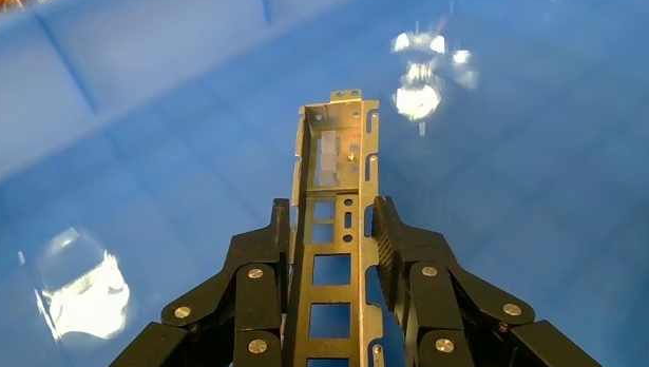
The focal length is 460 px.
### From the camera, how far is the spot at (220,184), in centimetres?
23.0 centimetres.

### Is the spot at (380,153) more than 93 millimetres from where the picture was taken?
Yes.

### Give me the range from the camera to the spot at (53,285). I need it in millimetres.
200 millimetres.

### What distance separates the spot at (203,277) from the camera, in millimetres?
194 millimetres.

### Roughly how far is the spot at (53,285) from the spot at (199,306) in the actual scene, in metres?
0.132 metres.

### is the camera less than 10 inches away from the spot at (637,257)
Yes.

